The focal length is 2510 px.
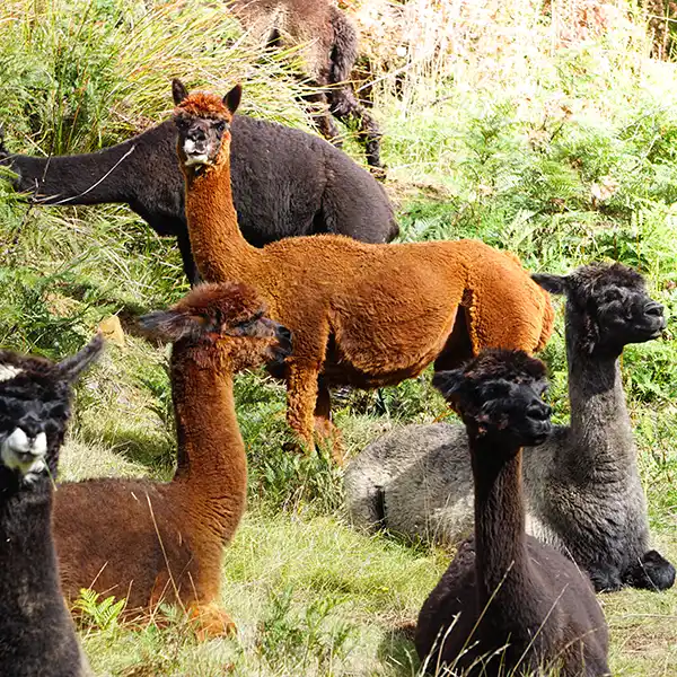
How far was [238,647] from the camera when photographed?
989 cm

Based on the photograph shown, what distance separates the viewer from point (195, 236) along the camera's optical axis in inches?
597

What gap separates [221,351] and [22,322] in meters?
4.71

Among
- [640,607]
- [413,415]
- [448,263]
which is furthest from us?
[413,415]

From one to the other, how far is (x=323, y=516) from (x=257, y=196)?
15.7 feet

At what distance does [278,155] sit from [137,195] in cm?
124

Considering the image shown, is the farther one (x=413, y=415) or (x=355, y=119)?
(x=355, y=119)

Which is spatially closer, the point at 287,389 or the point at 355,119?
the point at 287,389

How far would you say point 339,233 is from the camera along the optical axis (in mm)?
18984

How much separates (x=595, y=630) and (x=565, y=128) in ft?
51.1

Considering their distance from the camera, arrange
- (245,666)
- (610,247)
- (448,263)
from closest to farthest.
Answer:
1. (245,666)
2. (448,263)
3. (610,247)

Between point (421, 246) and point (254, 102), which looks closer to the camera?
point (421, 246)

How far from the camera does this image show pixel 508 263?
16.1 m

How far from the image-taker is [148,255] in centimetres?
2147

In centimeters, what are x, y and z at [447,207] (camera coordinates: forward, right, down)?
(2380, 103, -125)

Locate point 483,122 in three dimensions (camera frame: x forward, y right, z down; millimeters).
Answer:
(24703, 1429, -2130)

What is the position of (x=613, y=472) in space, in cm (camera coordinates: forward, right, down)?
(1390, 152, 74)

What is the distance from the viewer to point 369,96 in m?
30.0

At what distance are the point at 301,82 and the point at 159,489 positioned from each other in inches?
553

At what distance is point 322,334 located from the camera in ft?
48.9

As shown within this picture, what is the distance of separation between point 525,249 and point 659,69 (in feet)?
29.8

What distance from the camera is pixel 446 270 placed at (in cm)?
1563

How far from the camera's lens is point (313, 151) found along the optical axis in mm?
19125
